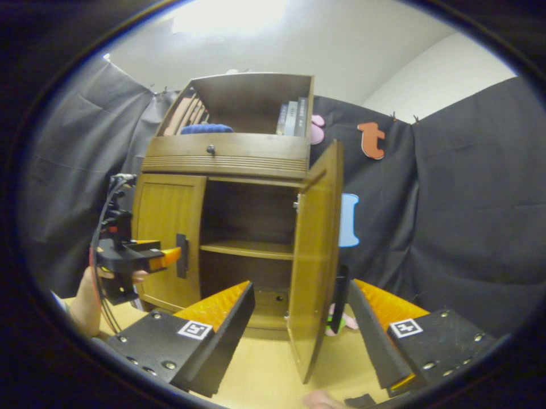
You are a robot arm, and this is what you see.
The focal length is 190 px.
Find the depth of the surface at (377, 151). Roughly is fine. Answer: It's about 93 cm away.
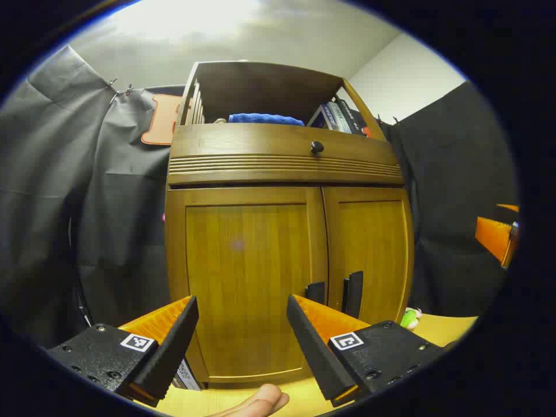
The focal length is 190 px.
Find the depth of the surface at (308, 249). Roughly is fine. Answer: It's about 31 cm away.
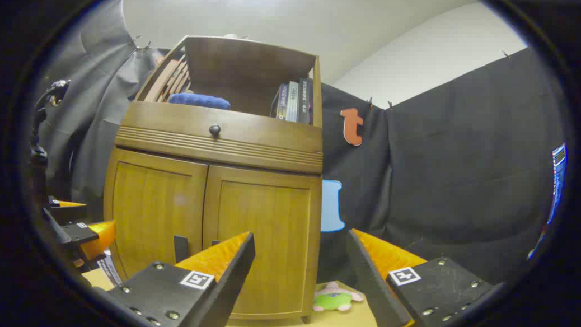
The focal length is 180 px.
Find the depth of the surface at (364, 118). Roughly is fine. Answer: It's about 117 cm away.
